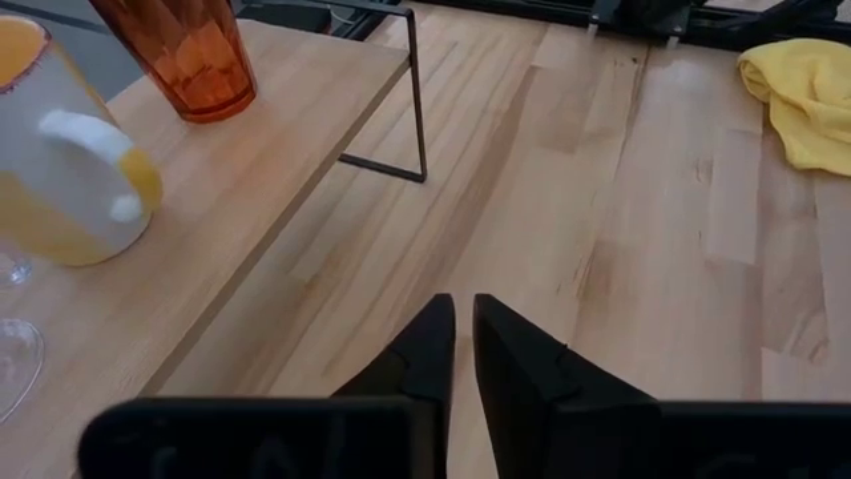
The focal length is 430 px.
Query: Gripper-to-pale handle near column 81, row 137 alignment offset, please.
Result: left by 15.1 cm, up by 3.7 cm
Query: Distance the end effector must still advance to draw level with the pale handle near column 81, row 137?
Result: about 8.0 cm
